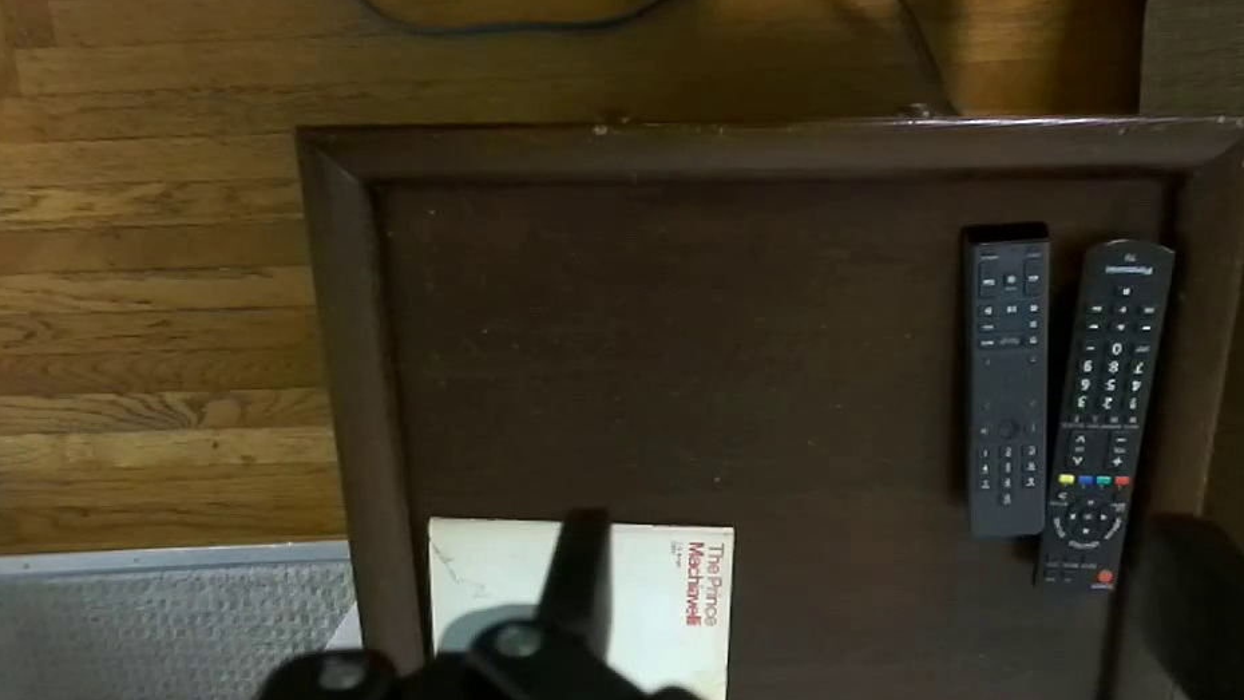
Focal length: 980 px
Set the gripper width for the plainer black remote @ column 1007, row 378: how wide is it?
around 0.046 metres
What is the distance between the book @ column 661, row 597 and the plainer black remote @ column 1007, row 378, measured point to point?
around 0.249 metres
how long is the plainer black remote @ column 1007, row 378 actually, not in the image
around 0.181 metres
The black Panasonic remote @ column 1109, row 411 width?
around 0.050 metres
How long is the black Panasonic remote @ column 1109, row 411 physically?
around 0.204 metres
